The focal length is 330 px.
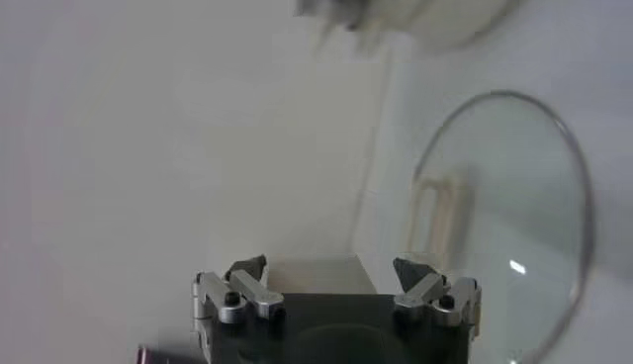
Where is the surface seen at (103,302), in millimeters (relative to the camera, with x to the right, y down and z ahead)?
(-494, 273, 740)

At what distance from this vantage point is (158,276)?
0.742 m

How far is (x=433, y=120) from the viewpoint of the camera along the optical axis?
0.445m

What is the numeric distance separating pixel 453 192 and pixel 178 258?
0.617 meters

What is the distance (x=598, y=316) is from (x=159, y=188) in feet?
2.380

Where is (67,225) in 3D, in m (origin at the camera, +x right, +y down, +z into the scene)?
(-0.543, 0.090, 0.697)

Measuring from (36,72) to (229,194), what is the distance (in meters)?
0.441

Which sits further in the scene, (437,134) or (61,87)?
(61,87)

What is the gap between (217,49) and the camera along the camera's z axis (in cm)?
66.2

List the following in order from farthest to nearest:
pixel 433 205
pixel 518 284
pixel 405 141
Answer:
pixel 405 141, pixel 433 205, pixel 518 284

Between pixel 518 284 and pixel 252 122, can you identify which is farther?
pixel 252 122

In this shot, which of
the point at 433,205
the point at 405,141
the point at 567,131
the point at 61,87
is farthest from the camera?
the point at 61,87

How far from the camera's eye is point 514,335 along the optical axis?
0.273 metres

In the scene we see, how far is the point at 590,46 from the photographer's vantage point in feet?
0.771

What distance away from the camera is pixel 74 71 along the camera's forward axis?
2.101 feet

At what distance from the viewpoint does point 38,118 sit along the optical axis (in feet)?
2.129

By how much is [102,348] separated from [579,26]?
1016 millimetres

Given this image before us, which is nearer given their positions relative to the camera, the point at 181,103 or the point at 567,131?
the point at 567,131

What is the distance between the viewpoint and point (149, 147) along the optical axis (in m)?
0.684

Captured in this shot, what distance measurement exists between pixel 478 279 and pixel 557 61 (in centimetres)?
20.8

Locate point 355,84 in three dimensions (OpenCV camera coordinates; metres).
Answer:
(0.081, -0.215, 0.706)

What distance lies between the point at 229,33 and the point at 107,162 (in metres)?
0.374

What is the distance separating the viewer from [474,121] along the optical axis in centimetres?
35.8
